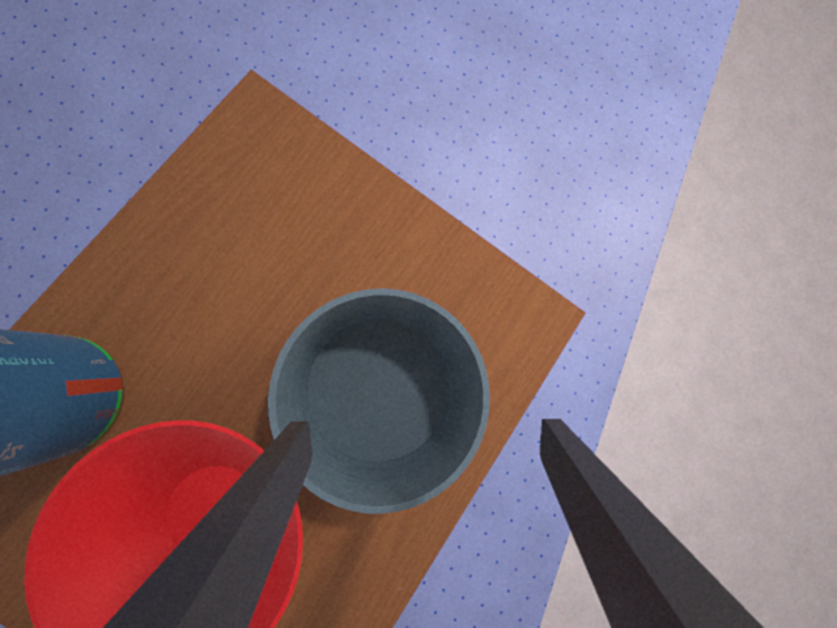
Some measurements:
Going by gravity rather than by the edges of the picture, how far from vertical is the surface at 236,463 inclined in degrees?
35 deg
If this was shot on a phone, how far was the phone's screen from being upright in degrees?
80 deg
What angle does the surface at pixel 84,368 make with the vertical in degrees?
0 deg
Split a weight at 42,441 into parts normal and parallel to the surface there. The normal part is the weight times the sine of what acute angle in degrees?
0 deg
